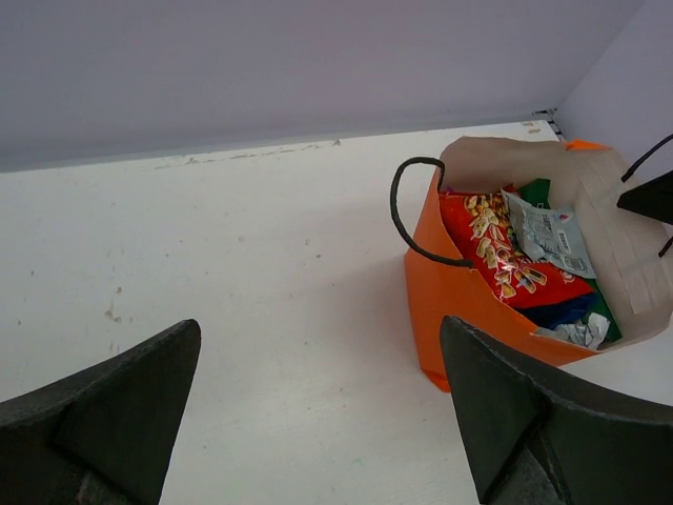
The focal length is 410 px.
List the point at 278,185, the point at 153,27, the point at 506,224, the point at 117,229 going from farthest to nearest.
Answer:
the point at 278,185
the point at 117,229
the point at 153,27
the point at 506,224

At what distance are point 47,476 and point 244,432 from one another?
416 mm

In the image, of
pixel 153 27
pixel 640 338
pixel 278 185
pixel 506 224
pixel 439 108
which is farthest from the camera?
pixel 439 108

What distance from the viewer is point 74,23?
440 millimetres

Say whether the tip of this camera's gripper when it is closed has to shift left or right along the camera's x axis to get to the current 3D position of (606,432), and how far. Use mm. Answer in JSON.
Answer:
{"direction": "right", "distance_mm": 46}

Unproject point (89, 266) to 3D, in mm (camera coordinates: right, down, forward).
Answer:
(-316, 13, 506)

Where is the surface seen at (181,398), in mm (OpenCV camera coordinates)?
(-51, 45, 129)

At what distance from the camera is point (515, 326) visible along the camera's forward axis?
30.1cm

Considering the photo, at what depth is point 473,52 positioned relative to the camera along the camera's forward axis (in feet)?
2.118

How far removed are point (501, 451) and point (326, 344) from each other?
42.8cm

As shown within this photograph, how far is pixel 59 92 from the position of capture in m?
0.501

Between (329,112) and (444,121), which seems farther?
(444,121)

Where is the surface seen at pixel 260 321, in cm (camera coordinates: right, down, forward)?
(-10.4, 8.2, 51.4)

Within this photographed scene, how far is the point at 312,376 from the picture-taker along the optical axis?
0.494m

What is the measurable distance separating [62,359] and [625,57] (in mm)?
965

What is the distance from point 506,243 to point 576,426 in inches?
13.18

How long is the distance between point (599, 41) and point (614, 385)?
1.905 feet

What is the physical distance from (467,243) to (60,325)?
45.9 cm

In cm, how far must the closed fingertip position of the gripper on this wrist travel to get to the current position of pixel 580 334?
30.4

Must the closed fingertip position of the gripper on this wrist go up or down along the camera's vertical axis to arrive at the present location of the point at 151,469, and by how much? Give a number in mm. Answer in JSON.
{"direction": "down", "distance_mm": 32}

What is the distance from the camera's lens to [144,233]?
0.540 meters

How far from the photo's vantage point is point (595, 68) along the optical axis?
0.763 m

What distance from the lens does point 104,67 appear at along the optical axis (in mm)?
491

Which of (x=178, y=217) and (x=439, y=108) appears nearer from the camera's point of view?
(x=178, y=217)

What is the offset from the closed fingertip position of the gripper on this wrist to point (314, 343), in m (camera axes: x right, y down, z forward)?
(-0.027, 0.085, 0.365)

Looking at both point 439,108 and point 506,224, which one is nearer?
point 506,224

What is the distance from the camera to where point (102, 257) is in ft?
1.687
